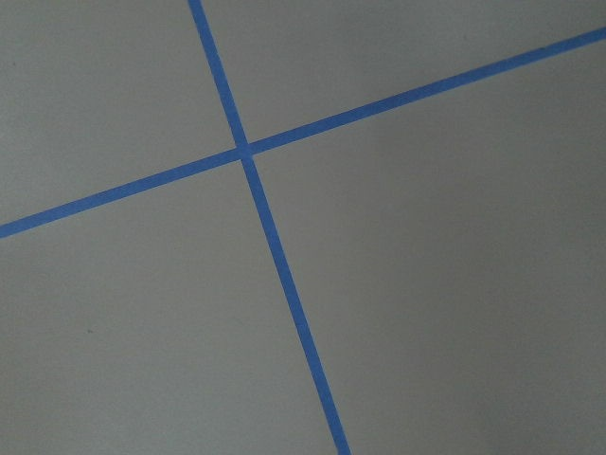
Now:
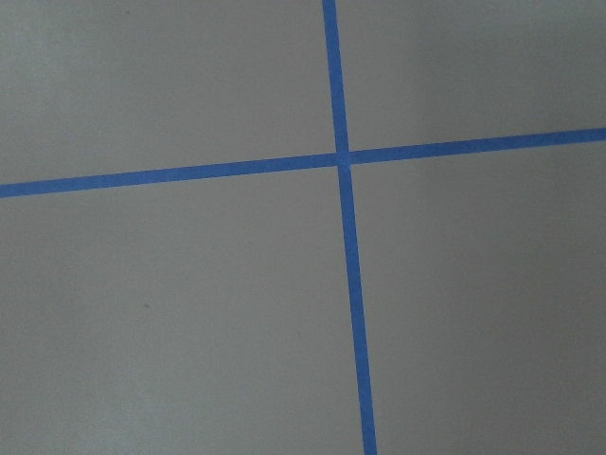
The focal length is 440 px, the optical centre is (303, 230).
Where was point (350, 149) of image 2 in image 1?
[249, 141]
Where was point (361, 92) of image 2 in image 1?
[246, 88]
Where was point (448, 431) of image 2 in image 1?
[401, 379]
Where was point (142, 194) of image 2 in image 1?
[64, 228]
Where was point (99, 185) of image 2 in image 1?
[21, 228]
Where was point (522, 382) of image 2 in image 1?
[456, 316]
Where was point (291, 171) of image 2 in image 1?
[199, 173]
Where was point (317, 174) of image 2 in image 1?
[224, 171]
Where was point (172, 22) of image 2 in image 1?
[57, 63]
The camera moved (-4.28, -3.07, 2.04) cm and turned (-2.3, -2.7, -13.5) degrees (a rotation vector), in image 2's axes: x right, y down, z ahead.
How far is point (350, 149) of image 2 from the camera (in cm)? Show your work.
In image 1: (249, 141)
Lens distortion: small
With the camera's turn undone = (249, 141) rotated by (2.3, 2.7, 13.5) degrees = (294, 115)
Disparity in x = 294 - 350 = -56 px
Pixels from centre = 294 - 303 = -9 px
Depth = (focal length * move right - pixels from centre * move ahead) / disparity = (440 * (-4.28) - (-9) * 2.04) / (-56) = (-1883.2 - (-18.36)) / (-56) = -1864.84 / (-56) = 33.3 cm
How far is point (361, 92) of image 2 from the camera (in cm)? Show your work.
In image 1: (246, 88)
Lens distortion: small
With the camera's turn undone = (246, 88) rotated by (2.3, 2.7, 13.5) degrees = (303, 62)
Disparity in x = 303 - 361 = -58 px
Pixels from centre = 303 - 303 = 0 px
Depth = (focal length * move right - pixels from centre * move ahead) / disparity = (440 * (-4.28) - 0 * 2.04) / (-58) = (-1883.2 - 0) / (-58) = -1883.2 / (-58) = 32.5 cm
